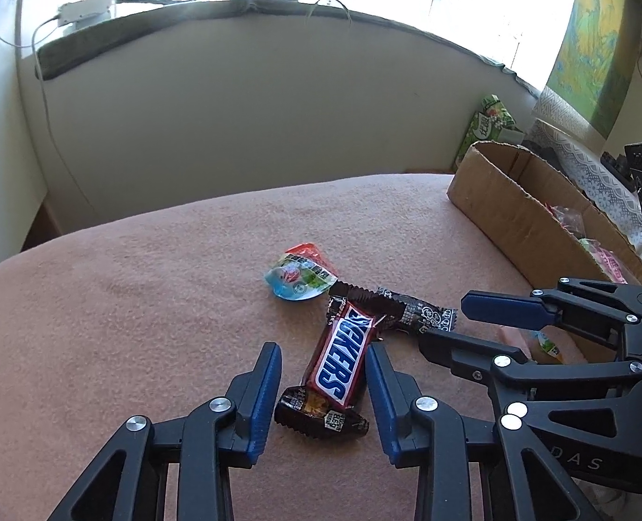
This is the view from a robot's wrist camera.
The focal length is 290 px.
Q: Estimate the camera's range to the point at 294,97. Give it in inches.
A: Roughly 21.3 inches from the viewpoint.
Q: Kindly provide the distance between the pink cloth near 142,339 and the green packet near 491,121. Give it in inches.
A: The distance is about 38.5 inches.
Q: how far away is the pink cloth near 142,339 from the camera in this shot
Give it in inches.
A: The depth is 5.1 inches.
Q: What is the depth value of the point at 527,315? Give it in inches.
A: Roughly 4.8 inches from the viewpoint.
Q: How far into the scene is the green packet near 491,121, counting from the camera? Give it in inches.
A: It's 27.7 inches away.
